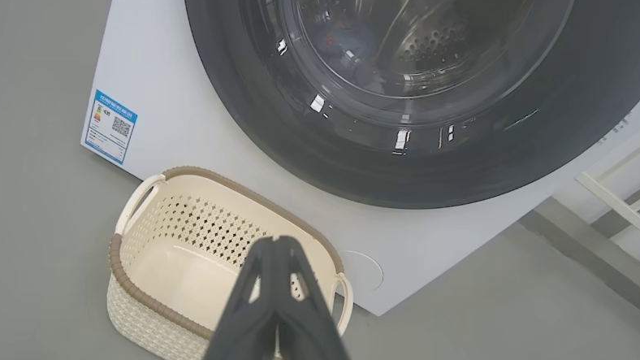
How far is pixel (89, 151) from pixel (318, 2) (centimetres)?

approx 41.1 centimeters

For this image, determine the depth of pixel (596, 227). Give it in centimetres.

Looks like 152.6 centimeters.

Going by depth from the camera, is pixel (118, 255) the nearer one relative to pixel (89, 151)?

yes

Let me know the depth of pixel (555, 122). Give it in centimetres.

About 40.1 centimeters.

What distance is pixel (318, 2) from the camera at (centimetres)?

I'd estimate 43.6 centimeters.

